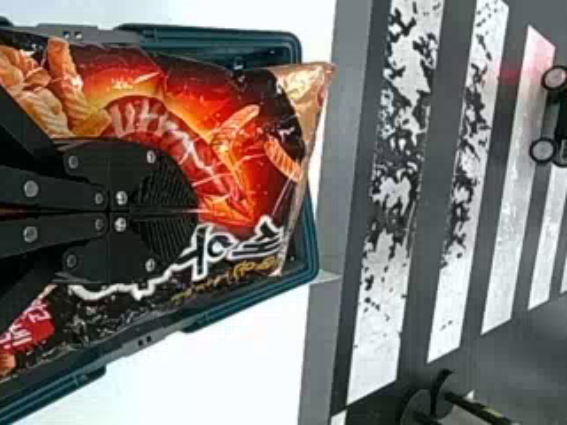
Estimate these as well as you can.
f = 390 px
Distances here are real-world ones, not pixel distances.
Operator: distance between the spot at (103, 378) and the spot at (360, 346)?
Robot: 1.66 metres
Operator: What's the depth of the spot at (146, 378) in this frame?
Robot: 0.44 metres
Operator: Tell me the distance between the spot at (387, 257) and the spot at (146, 378).
Robot: 1.61 metres
Operator: What distance is the spot at (387, 257) from the camera at?
Robot: 1.90 metres
Operator: How long would a straight line from the spot at (555, 50) to the spot at (376, 326) be?
Robot: 2.63 metres
